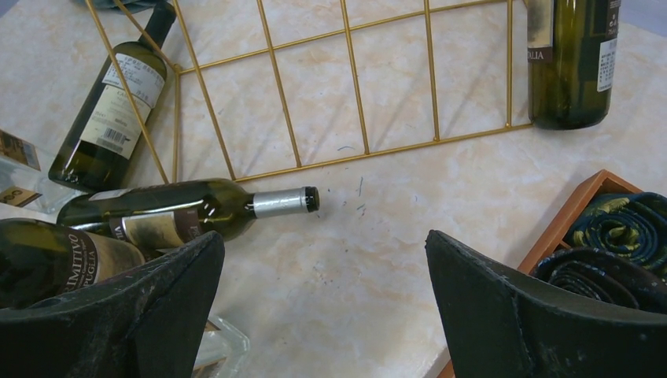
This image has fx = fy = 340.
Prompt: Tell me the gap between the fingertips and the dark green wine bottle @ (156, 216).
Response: About 0.276 m

